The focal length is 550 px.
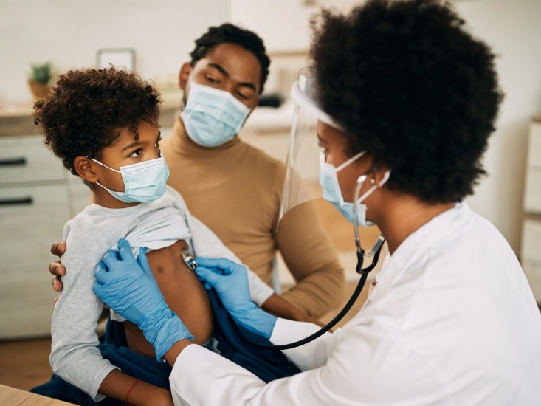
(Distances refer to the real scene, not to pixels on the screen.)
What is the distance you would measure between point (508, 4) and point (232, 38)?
2131mm

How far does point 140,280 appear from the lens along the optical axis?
1.10 metres

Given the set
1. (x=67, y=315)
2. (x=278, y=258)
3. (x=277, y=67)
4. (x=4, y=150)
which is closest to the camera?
(x=67, y=315)

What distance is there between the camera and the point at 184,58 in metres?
3.00

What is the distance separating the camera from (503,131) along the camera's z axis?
3.12 m

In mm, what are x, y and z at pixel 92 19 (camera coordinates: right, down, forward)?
(-928, -958, 2918)

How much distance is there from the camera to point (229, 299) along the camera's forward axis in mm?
1243

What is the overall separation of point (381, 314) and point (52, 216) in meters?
2.14

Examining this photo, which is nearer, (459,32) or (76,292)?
(459,32)

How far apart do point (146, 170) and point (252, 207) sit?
446 mm

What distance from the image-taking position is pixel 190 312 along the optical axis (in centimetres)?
125

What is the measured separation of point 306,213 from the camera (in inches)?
64.2

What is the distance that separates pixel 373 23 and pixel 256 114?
4.02 m

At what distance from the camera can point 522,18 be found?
2990 millimetres

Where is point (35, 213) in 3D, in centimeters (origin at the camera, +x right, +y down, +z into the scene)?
(-108, 5, 259)

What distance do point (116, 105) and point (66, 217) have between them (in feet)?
5.17

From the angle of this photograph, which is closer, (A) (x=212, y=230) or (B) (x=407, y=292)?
(B) (x=407, y=292)

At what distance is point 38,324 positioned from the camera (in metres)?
2.68

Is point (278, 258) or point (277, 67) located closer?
point (278, 258)

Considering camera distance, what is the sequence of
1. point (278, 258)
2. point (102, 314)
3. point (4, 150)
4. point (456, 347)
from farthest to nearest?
point (278, 258) > point (4, 150) > point (102, 314) > point (456, 347)

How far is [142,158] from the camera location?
1215 mm

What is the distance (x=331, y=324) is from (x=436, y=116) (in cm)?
45

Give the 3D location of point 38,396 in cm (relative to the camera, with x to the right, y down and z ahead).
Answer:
(-39, 32, 94)
